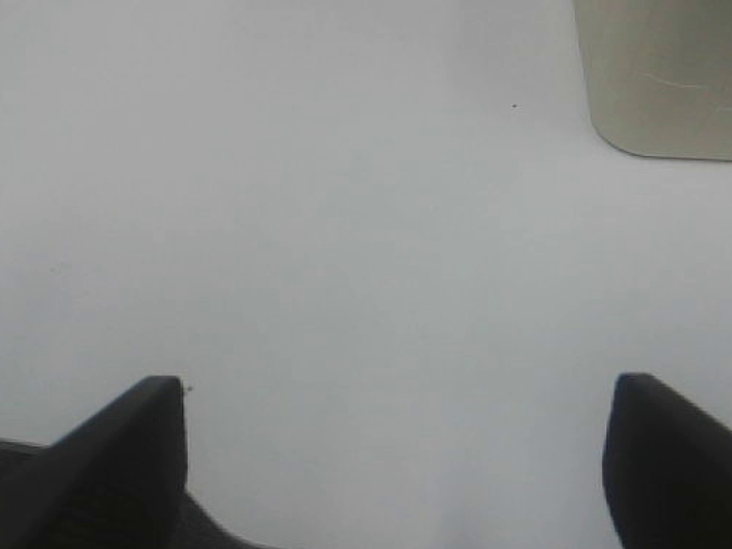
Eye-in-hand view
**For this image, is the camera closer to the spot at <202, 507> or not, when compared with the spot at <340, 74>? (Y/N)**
Y

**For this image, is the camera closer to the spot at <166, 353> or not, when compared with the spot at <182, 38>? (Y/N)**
Y

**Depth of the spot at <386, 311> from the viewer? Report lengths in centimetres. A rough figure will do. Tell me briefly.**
The z-distance from the camera to the spot at <386, 311> is 37 cm.

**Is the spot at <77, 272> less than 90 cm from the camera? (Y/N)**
Y

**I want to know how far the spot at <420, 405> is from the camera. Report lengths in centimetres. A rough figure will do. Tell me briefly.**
Measured from the camera, the spot at <420, 405> is 35 cm away.

